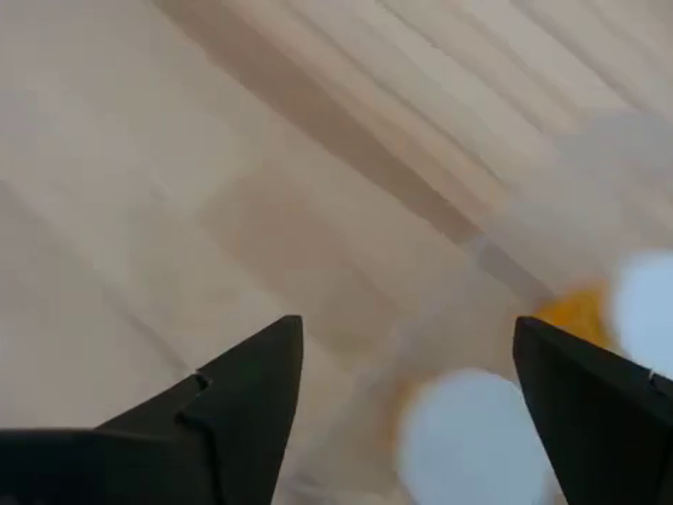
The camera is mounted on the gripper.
What's the length of the vector from the spot at pixel <508, 396> to the spot at pixel <627, 357>? (in millimetres) 39 millimetres or so.
Estimate the distance from the camera to the spot at pixel <76, 251>. (in millimetres) It's 211 millimetres away.
Given the spot at pixel <508, 396> and the spot at pixel <597, 432>, return the one farther from the camera. It's the spot at pixel <508, 396>.
How far would I have to move to get from the spot at pixel <76, 251> to the spot at pixel <492, 260> in a straight line? (in millimetres) Straight line: 189 millimetres.
Quick one: depth of the spot at pixel <492, 260>? (in millimetres) The camera is 211 millimetres from the spot at pixel <492, 260>.
